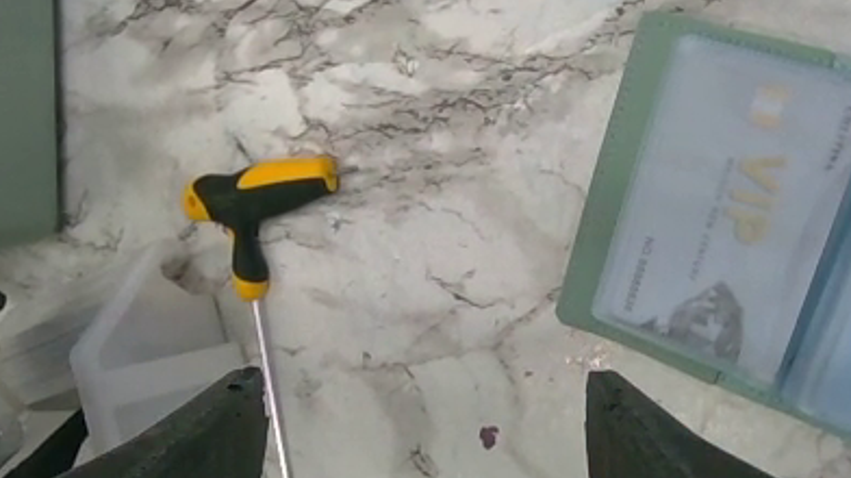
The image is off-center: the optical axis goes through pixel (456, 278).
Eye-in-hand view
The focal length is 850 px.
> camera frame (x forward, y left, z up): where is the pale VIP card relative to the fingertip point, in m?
(0.098, -0.093, 0.059)
